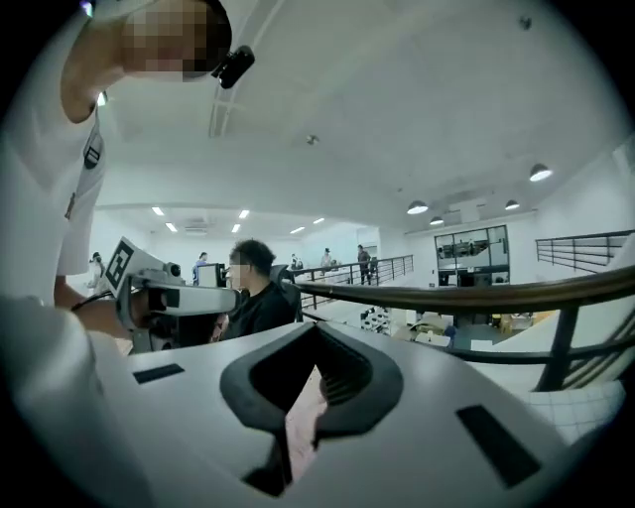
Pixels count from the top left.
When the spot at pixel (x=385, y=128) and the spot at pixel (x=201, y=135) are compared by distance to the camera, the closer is the spot at pixel (x=201, y=135).
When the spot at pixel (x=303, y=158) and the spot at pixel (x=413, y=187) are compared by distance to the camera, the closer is the spot at pixel (x=303, y=158).
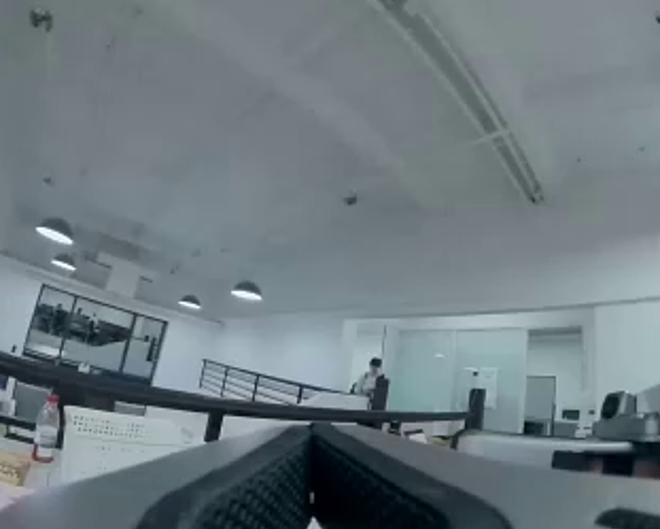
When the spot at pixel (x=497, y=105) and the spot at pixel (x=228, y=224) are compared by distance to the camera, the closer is the spot at pixel (x=497, y=105).
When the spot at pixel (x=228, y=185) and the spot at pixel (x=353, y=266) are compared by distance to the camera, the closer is the spot at pixel (x=228, y=185).
